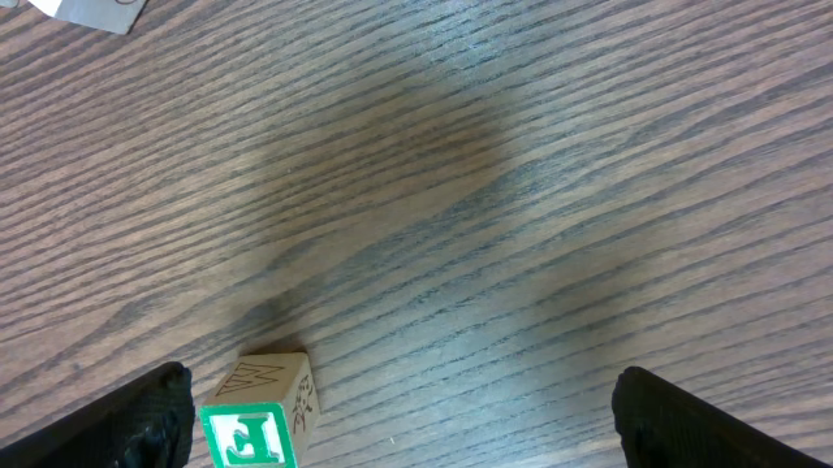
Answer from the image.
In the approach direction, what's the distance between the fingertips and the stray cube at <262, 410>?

31 millimeters

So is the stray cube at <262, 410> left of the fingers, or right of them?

left

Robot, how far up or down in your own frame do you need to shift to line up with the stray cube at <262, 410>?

down: 41 millimeters

